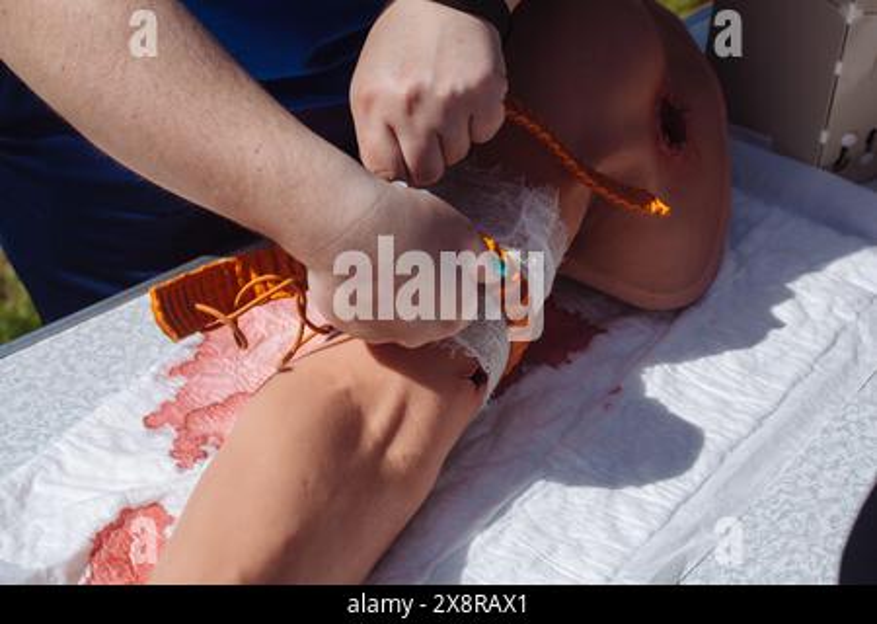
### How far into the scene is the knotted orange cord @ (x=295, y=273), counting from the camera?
About 107.4 cm.

